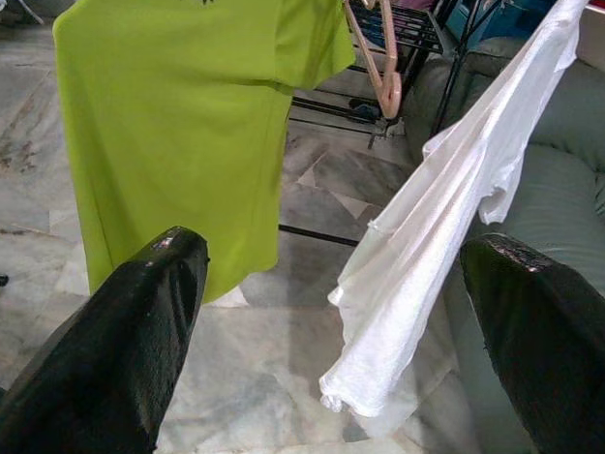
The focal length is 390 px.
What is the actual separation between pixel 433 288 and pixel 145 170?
1.154 feet

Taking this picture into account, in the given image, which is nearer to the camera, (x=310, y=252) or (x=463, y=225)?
(x=463, y=225)

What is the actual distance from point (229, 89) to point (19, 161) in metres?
0.979

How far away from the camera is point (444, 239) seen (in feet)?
1.409

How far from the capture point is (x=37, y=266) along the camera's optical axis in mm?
888

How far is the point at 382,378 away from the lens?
0.548 metres

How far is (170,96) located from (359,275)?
0.367m

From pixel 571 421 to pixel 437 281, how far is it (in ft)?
1.290

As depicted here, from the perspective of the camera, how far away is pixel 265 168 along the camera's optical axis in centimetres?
59.7

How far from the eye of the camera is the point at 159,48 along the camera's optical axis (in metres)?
0.380

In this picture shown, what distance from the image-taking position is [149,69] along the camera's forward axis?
38.2 cm

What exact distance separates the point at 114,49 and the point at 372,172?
1.117 m

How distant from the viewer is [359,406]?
1.997ft

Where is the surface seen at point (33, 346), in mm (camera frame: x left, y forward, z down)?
(532, 773, 235)

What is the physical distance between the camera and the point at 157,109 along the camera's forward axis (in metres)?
0.409

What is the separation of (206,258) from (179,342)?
0.079ft

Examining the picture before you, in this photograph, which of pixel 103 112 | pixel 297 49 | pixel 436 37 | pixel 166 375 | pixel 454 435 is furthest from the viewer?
pixel 436 37

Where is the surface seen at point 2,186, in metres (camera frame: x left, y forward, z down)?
(0.799, 1.037, -0.109)

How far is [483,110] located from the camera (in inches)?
16.86

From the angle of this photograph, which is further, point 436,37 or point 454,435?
point 436,37

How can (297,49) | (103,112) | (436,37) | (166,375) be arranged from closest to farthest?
(166,375), (103,112), (297,49), (436,37)

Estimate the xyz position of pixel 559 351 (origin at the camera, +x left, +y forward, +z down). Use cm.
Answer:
(-4.4, 6.6, 2.1)

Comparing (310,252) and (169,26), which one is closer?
(169,26)
